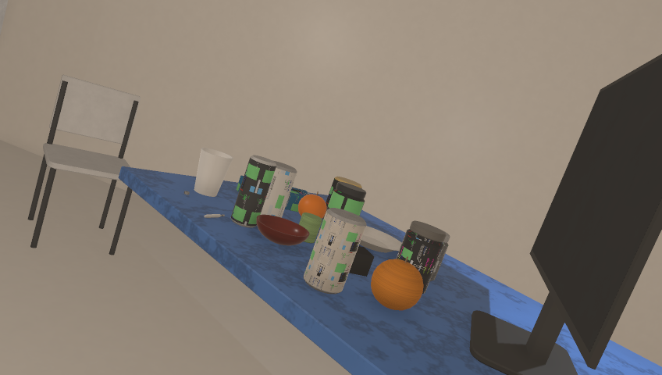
Tell me by how much the can at 253,191 is farther from the camera than the monitor at 591,234.
27.7 cm
Checking: how far is the cylinder at 311,225 from my camera right now?
97.0 cm
Kindly provide the distance between the bowl at 282,227 and the spot at 561,308.
52.1 cm
Can you tell how far the bowl at 282,227 is from the camera?
96.8 cm
